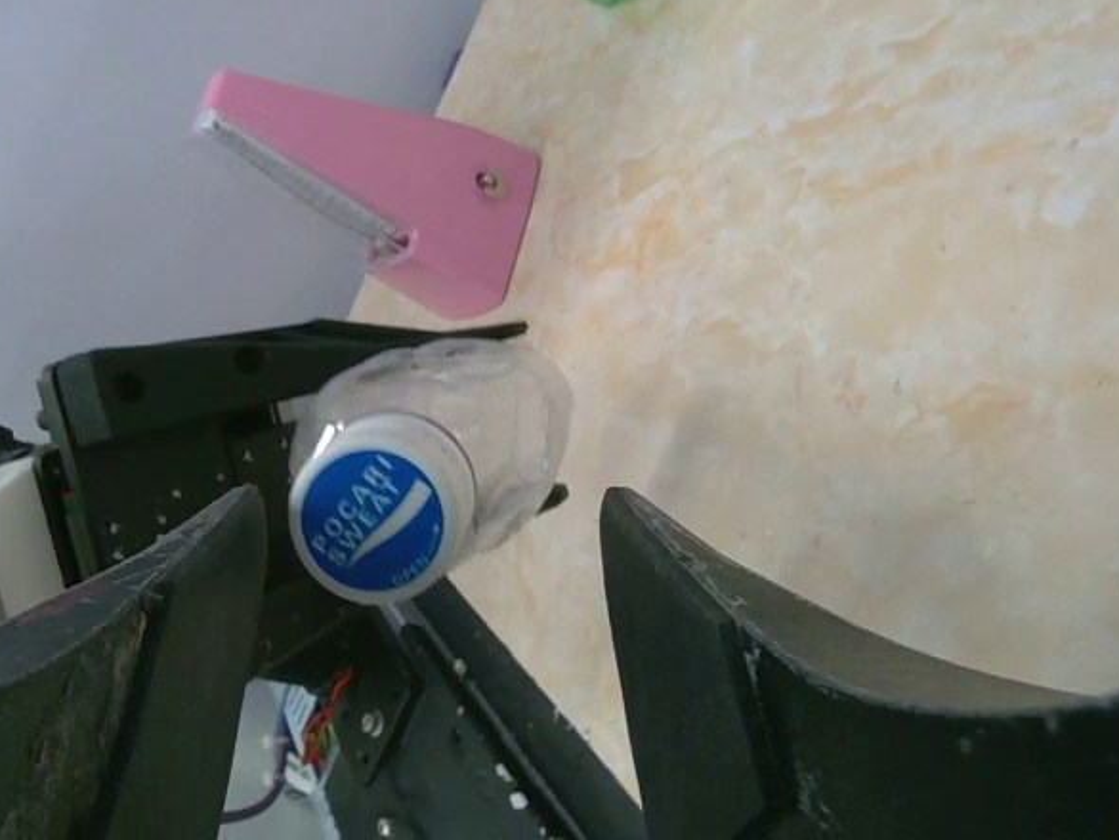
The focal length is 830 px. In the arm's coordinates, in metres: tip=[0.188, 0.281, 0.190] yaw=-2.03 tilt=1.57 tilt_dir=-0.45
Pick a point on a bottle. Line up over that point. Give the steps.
Bottle: pixel (430, 438)
Spot straight below the gripper: (434, 501)
Gap right in the picture ≈ 0.010 m
Gap up in the picture ≈ 0.004 m
Picture right, in the arm's axes = (cos(yaw), sin(yaw)) = (cos(-2.03), sin(-2.03)) = (-0.443, -0.896)
Picture up, in the arm's axes = (-sin(yaw), cos(yaw)) = (0.896, -0.443)
Move = gap right * picture right + gap up * picture up = 0.010 * (-0.443, -0.896) + 0.004 * (0.896, -0.443) = (-0.001, -0.011) m
Goal = tip + move = (0.188, 0.281) + (-0.001, -0.011) = (0.187, 0.270) m
Distance to move = sqrt((-0.001)^2 + (-0.011)^2) = 0.011 m
Lined up already (within 0.02 m)? 0.011 < 0.02, so yes
